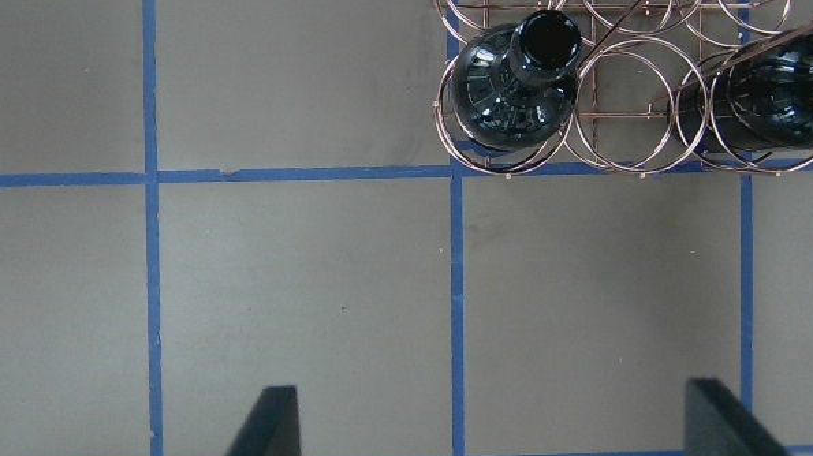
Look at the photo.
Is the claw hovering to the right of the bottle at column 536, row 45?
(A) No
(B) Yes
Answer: A
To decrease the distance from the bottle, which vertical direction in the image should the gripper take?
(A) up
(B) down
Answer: A
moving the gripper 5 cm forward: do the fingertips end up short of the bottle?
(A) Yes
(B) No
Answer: A
